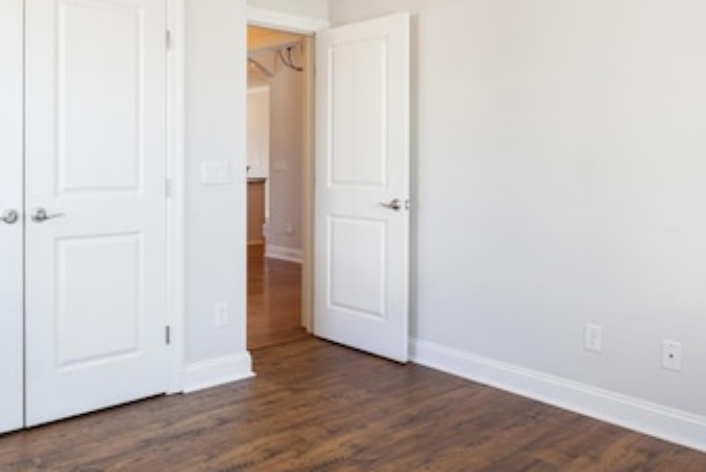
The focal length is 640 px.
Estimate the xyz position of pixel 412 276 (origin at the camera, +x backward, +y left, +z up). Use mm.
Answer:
(-4062, -341, -231)

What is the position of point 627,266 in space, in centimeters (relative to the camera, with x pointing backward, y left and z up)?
(-319, -124, -12)

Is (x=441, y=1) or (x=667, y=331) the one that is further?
(x=441, y=1)

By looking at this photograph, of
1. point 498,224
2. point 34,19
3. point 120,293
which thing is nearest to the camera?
point 34,19

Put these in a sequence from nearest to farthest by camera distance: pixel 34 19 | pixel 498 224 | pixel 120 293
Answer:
pixel 34 19 < pixel 120 293 < pixel 498 224

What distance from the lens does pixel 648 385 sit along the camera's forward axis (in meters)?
3.18

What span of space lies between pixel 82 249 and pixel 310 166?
1905mm

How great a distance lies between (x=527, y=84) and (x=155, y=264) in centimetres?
215

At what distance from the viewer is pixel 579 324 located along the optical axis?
3.38 m

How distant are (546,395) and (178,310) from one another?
6.27 feet

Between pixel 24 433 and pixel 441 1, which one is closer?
pixel 24 433

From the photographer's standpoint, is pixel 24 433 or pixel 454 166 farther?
pixel 454 166

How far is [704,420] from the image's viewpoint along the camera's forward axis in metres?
3.03

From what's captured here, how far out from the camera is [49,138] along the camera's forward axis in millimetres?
2675

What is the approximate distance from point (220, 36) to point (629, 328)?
2.47m

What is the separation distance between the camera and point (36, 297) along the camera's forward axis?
2.74 m

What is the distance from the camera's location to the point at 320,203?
4.32m

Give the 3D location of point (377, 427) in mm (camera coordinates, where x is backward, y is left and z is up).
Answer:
(-3070, -86, -849)

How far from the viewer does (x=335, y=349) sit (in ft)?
13.9

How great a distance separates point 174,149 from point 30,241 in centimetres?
84

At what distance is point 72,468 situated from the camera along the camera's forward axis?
2482 millimetres

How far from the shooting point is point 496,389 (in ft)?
12.0

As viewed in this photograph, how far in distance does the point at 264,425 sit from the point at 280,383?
554 mm
